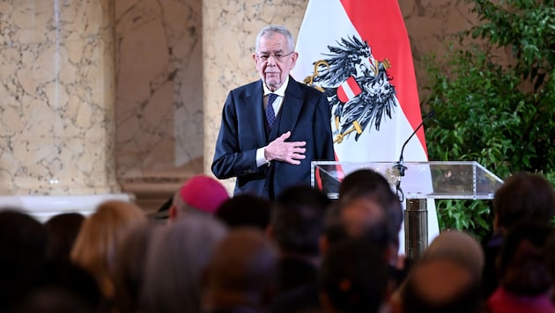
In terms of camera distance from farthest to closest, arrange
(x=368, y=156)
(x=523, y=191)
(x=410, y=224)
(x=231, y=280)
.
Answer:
(x=368, y=156) → (x=410, y=224) → (x=523, y=191) → (x=231, y=280)

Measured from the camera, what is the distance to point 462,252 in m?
7.36

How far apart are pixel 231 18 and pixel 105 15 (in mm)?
911

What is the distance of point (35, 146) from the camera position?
49.6ft

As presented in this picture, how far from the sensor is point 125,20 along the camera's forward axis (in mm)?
20024

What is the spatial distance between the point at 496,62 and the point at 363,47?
3.83 meters

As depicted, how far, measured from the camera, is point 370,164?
11.5 metres

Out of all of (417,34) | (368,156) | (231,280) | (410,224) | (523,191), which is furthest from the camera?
(417,34)

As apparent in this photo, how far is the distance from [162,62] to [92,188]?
491 cm

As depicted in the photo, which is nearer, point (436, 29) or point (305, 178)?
point (305, 178)

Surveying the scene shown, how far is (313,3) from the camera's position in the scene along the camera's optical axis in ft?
48.6

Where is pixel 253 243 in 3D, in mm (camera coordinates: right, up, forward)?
(-62, -226, 5570)

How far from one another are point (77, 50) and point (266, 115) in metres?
3.16

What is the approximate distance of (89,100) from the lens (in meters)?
15.3

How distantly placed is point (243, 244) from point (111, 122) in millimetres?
10127

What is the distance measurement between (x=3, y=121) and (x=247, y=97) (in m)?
3.08

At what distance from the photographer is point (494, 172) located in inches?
637

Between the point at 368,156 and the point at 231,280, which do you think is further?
the point at 368,156

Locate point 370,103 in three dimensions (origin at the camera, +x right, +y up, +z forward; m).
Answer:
(0.64, 0.37, 14.86)

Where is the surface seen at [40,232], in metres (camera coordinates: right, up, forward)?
(-0.73, -0.24, 6.70)

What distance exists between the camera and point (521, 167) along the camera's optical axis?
16733 mm

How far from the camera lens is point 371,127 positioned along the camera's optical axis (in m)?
14.9

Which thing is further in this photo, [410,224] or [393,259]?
[410,224]
